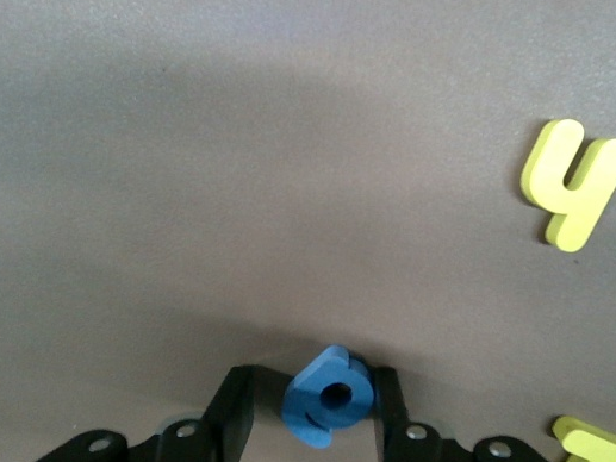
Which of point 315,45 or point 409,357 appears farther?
point 409,357

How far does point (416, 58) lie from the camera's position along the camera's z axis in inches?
4.90

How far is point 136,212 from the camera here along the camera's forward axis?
146mm

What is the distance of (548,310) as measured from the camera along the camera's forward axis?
0.453 ft

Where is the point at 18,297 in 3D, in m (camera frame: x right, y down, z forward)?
(-0.095, 0.022, 0.159)

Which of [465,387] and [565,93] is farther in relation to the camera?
[465,387]

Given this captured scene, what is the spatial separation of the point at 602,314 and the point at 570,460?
0.177 ft

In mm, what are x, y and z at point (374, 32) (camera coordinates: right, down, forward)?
(18, -54, 124)

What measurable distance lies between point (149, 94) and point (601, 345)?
158 millimetres

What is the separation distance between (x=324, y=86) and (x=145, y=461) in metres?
0.109

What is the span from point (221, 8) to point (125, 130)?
4.5cm

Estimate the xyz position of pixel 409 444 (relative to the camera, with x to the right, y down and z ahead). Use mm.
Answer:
(25, 52, 111)

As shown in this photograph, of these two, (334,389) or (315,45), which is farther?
(334,389)

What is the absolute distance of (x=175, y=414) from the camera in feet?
0.538

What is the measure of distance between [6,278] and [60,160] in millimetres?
46

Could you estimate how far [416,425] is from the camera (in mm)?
117

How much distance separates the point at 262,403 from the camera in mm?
158

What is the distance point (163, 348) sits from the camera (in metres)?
0.157

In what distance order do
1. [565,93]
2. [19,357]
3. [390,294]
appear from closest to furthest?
[565,93] → [390,294] → [19,357]

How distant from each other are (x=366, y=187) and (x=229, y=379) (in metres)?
0.077

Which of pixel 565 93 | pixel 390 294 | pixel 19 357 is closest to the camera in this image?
pixel 565 93

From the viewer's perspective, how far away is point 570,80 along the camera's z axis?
121 millimetres

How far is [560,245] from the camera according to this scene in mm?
125
